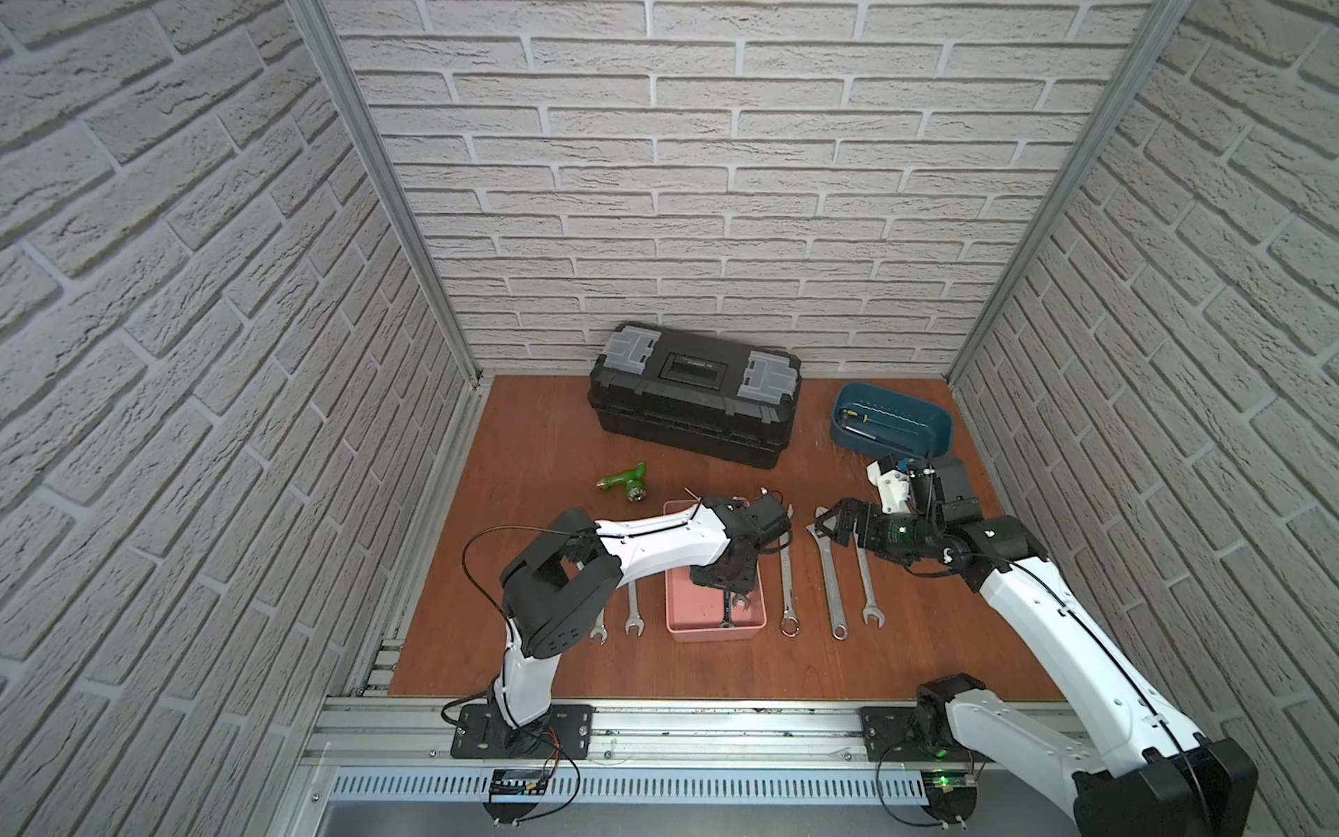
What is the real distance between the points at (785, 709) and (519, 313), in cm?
94.2
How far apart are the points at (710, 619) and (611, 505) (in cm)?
29.8
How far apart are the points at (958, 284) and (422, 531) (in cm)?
122.2
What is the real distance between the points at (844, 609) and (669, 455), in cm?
45.0
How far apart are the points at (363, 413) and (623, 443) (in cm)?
48.0
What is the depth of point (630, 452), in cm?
109.2
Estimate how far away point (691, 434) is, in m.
0.987
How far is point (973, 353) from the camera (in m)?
1.173
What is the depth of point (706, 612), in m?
0.868
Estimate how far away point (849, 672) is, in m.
0.816
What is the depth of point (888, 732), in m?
0.751
